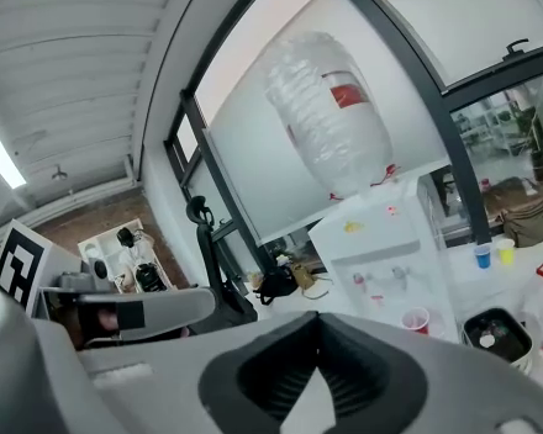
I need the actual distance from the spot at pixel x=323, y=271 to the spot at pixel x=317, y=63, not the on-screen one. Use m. 1.186
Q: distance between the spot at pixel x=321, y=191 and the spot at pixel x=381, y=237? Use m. 0.792
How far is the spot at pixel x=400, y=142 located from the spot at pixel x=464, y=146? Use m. 0.282
